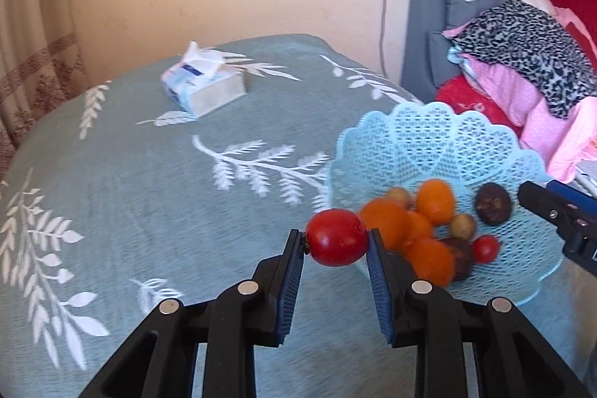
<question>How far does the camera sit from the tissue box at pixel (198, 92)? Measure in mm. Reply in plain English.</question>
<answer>That's 318 mm.</answer>
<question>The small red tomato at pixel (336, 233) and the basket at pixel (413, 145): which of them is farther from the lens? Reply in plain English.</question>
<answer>The more distant is the basket.</answer>
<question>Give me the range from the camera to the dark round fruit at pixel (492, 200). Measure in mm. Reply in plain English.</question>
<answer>Somewhere near 213 mm.</answer>
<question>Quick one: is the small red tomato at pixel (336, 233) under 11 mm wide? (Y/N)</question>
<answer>N.</answer>
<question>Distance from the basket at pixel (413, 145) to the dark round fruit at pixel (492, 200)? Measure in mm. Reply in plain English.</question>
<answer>Around 101 mm.</answer>
